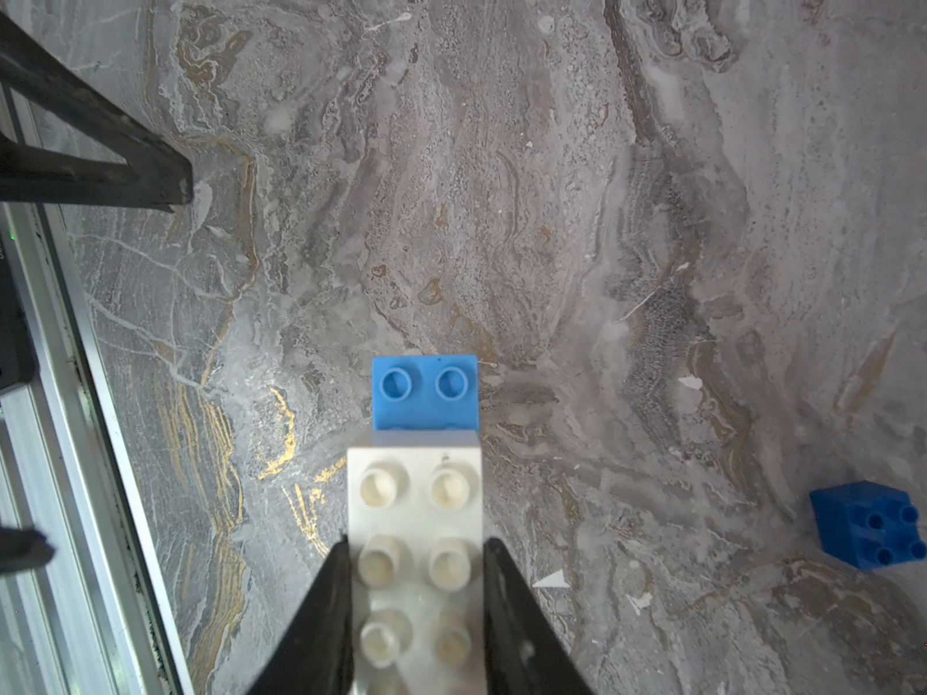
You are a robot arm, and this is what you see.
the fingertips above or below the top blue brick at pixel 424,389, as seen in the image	below
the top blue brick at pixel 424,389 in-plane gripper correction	0.0 in to the right and 1.2 in up
